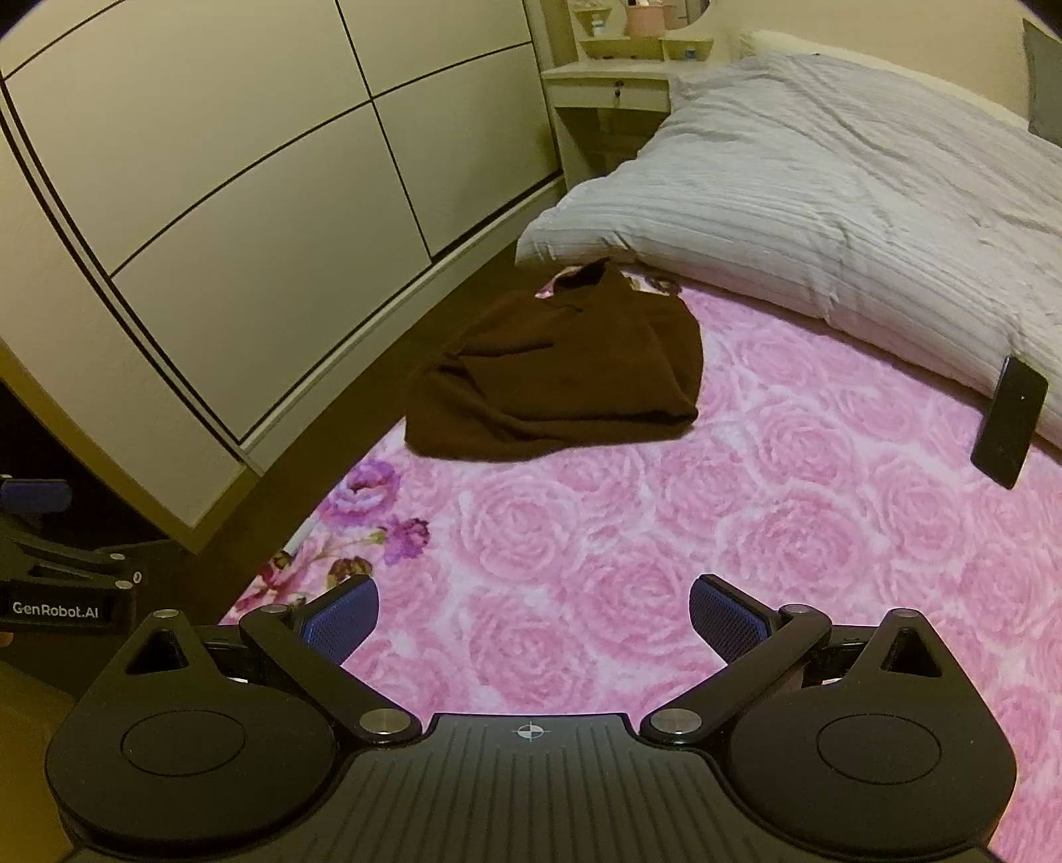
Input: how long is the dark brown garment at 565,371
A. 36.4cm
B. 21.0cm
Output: A.
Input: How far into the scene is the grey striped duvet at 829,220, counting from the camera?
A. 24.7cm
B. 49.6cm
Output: B.
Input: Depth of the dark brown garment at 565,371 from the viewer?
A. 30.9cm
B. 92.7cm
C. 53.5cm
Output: C.
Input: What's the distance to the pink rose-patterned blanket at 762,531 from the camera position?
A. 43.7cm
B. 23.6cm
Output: A.
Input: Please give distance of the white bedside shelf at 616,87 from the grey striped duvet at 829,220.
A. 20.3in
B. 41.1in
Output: B.
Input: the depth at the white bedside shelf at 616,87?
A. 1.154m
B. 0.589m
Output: A.
